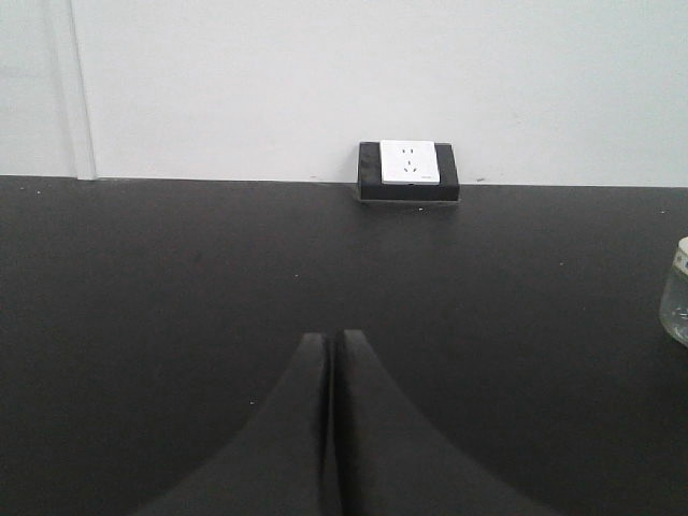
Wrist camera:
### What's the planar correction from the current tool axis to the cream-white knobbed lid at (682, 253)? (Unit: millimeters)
Right: 287 millimeters; down: 99 millimeters

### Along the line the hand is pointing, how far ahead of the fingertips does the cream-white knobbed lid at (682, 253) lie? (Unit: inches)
11.3 inches

